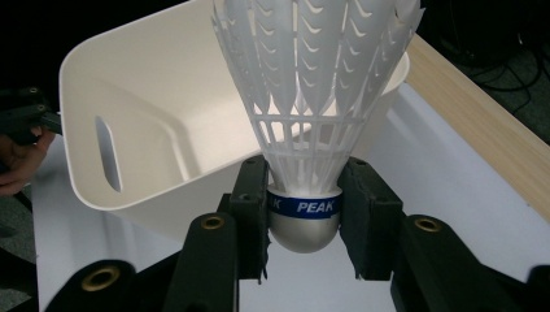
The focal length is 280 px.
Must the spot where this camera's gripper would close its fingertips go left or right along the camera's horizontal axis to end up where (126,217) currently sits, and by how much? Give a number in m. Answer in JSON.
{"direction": "left", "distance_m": 0.108}

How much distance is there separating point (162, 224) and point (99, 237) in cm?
15.0

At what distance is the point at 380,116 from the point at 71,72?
0.272 metres

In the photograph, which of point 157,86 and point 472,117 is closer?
point 157,86

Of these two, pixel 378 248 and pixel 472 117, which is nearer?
pixel 378 248

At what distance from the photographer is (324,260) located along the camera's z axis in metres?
0.289

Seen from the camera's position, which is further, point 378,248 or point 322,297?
point 322,297

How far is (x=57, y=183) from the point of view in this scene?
13.88 inches

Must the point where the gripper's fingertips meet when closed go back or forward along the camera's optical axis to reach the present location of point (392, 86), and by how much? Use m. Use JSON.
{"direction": "forward", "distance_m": 0.097}

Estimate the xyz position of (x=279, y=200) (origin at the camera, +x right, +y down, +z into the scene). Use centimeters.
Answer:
(0.2, 1.4, 8.9)

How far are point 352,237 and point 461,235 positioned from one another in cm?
27.5

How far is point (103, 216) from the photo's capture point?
1.078ft

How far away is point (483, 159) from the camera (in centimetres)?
32.9

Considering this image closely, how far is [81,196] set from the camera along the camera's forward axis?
17.4 centimetres

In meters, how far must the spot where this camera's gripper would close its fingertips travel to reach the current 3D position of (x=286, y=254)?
0.205

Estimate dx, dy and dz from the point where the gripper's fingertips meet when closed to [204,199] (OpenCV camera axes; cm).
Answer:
(-6.1, 2.4, 10.0)

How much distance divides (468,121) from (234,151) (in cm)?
31.3

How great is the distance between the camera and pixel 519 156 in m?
0.346

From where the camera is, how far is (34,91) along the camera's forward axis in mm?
266

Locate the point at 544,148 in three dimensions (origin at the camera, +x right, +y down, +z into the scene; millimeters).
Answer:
(338, -10, 350)

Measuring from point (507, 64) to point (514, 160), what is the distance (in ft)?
3.999

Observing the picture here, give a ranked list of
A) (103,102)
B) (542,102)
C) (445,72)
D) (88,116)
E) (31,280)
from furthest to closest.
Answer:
(542,102), (31,280), (445,72), (103,102), (88,116)

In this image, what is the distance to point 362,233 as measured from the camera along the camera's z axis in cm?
7.7

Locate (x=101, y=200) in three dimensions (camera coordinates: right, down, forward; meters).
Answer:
(-0.119, 0.030, 0.194)

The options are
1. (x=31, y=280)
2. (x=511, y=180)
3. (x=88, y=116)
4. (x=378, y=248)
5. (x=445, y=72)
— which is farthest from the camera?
(x=31, y=280)

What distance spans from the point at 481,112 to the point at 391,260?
1.324ft

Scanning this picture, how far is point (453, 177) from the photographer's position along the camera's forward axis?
32.1cm
